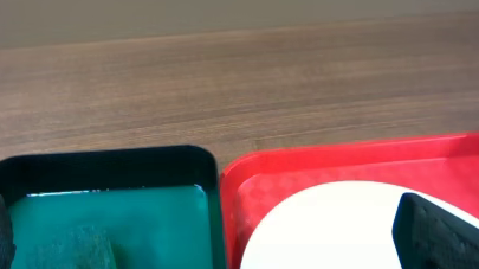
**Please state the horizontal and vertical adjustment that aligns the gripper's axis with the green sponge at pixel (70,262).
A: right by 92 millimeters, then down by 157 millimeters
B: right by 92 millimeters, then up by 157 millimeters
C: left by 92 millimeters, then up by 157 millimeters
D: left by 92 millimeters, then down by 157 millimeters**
D

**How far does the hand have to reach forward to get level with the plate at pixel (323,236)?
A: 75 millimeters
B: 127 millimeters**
B

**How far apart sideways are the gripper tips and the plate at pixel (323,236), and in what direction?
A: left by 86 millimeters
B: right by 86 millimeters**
B

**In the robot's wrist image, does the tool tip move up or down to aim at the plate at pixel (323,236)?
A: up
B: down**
B

